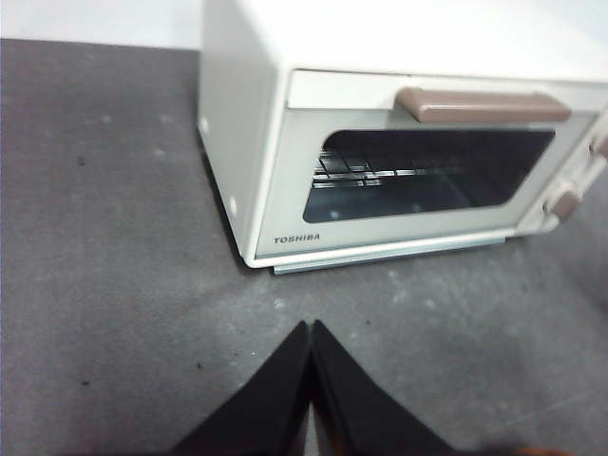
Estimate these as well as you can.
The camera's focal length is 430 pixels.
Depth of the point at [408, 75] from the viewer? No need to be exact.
27 cm
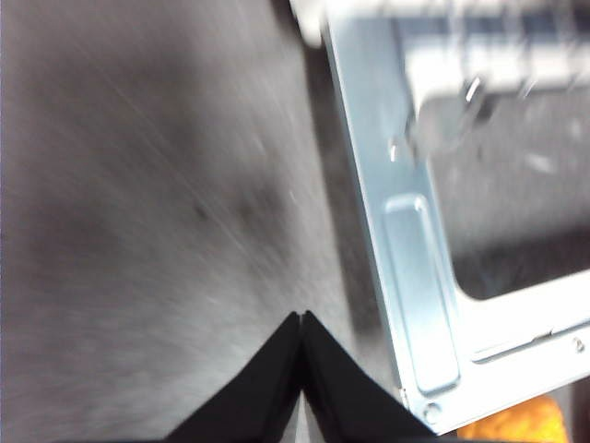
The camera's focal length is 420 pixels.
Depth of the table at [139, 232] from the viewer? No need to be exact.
18 cm
